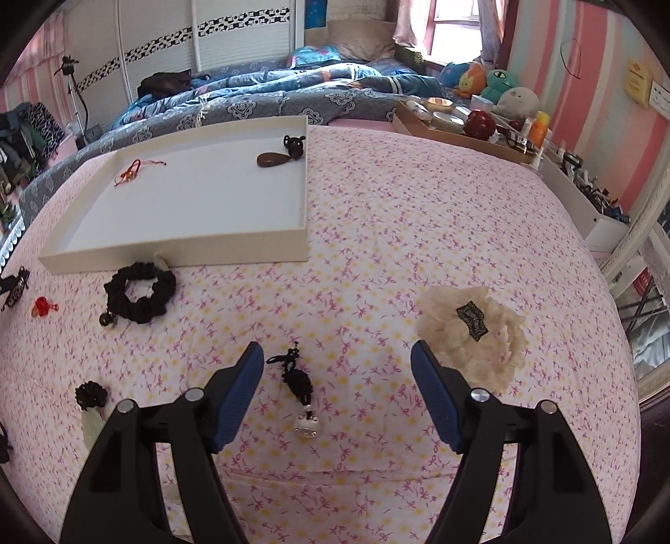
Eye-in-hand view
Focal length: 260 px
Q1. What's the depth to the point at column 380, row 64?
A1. 153.6 centimeters

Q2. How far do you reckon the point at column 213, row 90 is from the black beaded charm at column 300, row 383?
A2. 162.0 centimeters

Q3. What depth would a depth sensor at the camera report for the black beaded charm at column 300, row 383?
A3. 13.5 centimeters

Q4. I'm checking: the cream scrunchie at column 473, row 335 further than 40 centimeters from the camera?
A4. no

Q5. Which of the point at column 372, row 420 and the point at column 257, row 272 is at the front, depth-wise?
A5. the point at column 372, row 420

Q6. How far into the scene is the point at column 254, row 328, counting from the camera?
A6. 16.0 centimeters

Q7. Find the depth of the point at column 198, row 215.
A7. 22.2 centimeters

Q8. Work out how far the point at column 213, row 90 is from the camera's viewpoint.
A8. 108.0 centimeters

